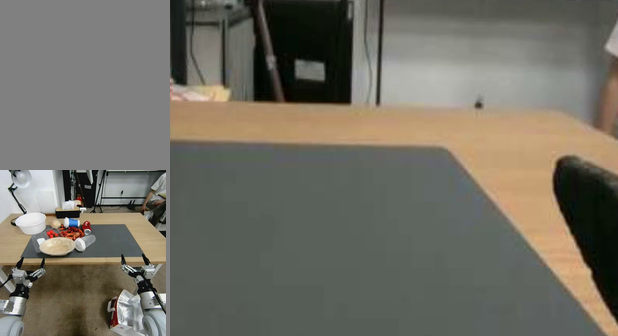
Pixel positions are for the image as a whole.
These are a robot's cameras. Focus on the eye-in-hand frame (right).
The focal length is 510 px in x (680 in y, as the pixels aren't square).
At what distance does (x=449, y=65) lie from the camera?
3058mm

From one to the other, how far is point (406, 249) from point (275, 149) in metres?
0.266

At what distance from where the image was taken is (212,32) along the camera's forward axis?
1.758 m

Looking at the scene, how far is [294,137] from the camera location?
64.7cm

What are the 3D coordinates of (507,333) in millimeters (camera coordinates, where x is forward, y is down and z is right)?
(300, 69, 60)

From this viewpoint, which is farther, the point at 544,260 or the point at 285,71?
the point at 285,71

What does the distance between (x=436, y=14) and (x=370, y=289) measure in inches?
108.72

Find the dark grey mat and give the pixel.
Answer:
(319, 277)

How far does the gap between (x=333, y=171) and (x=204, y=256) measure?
21.1 centimetres

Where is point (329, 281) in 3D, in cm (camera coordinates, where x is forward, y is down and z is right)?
(33.0, 5.5, -4.2)

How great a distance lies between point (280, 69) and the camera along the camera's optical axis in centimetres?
282.2

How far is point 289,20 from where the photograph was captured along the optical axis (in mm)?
2755

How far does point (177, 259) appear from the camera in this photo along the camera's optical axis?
13.15 inches

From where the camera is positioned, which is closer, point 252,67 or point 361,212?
point 361,212

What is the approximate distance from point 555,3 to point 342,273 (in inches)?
117.83

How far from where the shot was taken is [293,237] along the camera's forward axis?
387 millimetres

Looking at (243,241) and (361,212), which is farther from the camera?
(361,212)

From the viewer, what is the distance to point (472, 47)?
3059 millimetres
